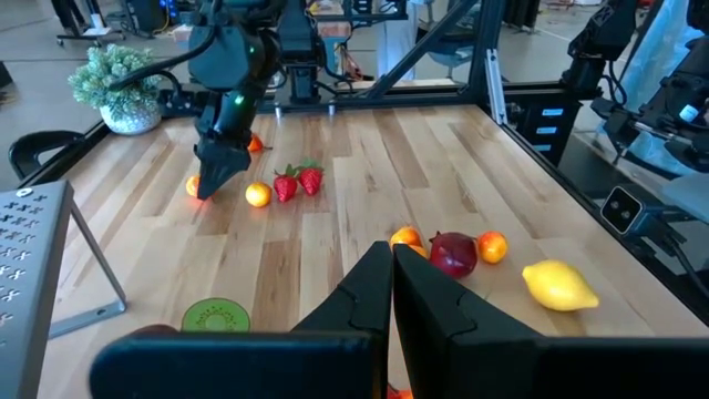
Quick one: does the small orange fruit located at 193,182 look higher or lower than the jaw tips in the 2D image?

Higher

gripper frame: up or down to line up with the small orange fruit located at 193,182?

Down

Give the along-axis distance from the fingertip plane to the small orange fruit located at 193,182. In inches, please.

Approx. 14.1in

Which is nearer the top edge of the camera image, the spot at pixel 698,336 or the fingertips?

The fingertips

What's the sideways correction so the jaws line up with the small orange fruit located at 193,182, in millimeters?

229mm to the left

